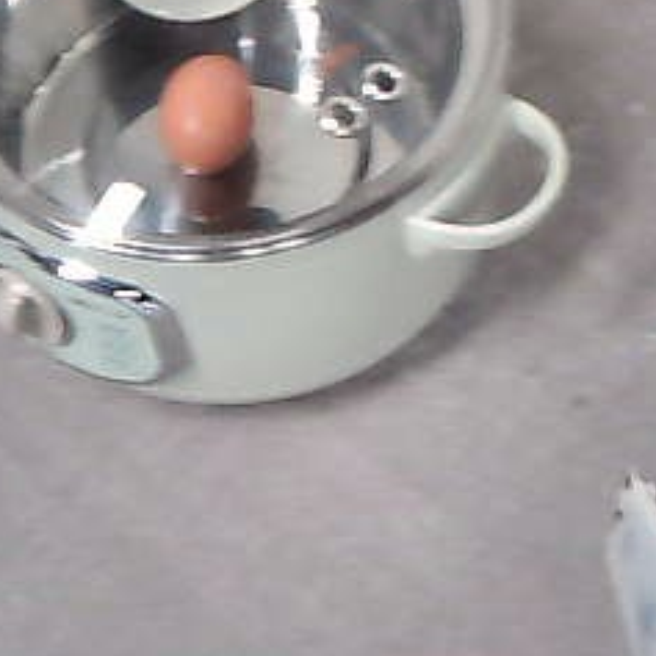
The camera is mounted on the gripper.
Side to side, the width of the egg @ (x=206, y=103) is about 4.1 cm.
